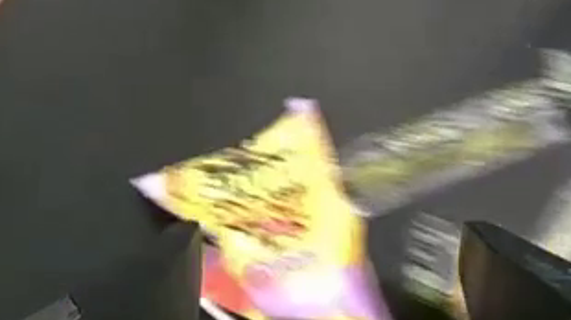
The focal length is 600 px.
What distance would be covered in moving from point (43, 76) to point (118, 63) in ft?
0.087

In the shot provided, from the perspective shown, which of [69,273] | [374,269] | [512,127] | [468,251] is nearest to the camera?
[468,251]

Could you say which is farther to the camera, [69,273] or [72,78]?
[72,78]

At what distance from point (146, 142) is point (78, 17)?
0.057 metres

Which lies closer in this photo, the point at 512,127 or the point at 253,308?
the point at 253,308

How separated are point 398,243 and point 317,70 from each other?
0.242ft

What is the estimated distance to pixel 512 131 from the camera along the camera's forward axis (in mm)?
241

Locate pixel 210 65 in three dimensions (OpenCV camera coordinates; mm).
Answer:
(-28, -36, 225)

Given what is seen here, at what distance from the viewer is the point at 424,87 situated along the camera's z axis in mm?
243

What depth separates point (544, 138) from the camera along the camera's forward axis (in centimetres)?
24.3

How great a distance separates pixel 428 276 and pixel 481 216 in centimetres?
3.3

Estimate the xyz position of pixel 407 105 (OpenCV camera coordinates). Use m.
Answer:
(0.048, -0.022, 0.238)

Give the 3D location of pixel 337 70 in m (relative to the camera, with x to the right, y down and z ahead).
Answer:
(0.021, -0.036, 0.238)

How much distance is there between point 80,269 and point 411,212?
115 mm

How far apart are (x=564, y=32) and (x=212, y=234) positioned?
0.621 ft

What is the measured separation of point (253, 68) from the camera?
22.9 centimetres

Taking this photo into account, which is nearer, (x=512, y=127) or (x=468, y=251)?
(x=468, y=251)

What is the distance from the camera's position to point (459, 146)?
23.4 centimetres

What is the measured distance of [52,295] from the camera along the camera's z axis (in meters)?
0.180

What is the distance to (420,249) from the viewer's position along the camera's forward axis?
0.214 m

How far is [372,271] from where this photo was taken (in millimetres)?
207

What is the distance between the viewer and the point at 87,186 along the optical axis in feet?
0.641

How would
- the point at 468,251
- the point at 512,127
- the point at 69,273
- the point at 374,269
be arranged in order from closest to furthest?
the point at 468,251, the point at 69,273, the point at 374,269, the point at 512,127
